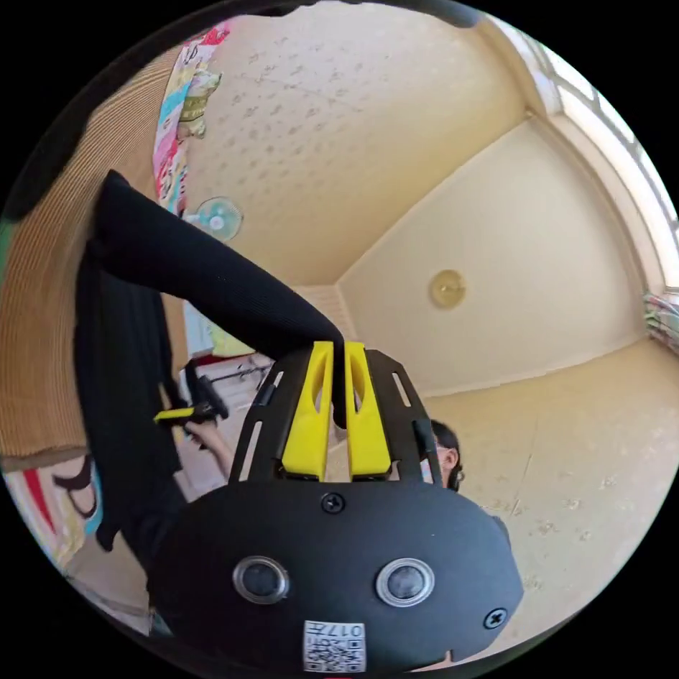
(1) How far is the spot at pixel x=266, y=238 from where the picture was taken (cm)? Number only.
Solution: 242.0
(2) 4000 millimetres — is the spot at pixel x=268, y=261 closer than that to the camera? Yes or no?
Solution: Yes.
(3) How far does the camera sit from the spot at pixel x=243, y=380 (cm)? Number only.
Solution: 290.9
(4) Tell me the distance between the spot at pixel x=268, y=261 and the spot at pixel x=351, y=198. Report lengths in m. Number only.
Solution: 1.533
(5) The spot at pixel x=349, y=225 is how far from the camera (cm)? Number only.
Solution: 275.8
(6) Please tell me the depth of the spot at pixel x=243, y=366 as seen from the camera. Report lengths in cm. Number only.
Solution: 293.6
